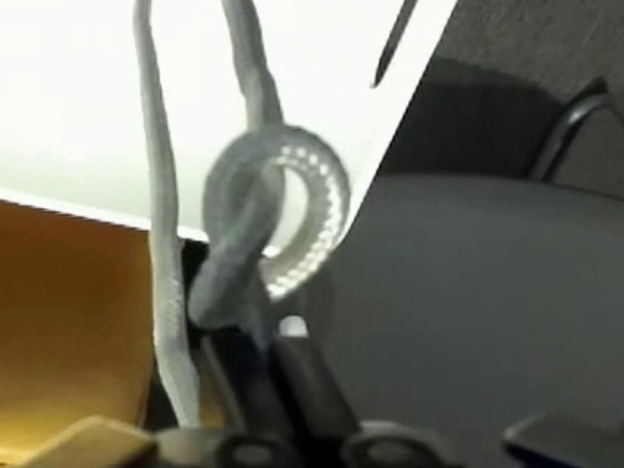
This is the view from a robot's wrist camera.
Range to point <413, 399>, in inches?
about 52.7 inches
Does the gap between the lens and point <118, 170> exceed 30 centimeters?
yes
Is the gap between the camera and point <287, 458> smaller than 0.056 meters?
no
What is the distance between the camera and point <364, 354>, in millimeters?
about 1283 millimeters
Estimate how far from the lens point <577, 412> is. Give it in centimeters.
about 137.7 centimeters
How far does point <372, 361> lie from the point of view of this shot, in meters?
about 1.291 meters
